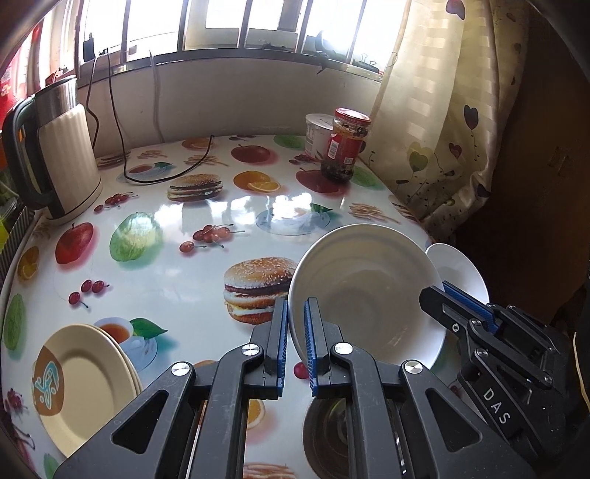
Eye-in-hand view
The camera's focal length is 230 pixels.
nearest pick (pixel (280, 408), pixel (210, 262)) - Pixel (280, 408)
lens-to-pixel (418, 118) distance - 16.2 inches
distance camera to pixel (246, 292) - 9.4 inches
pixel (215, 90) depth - 16.1 inches
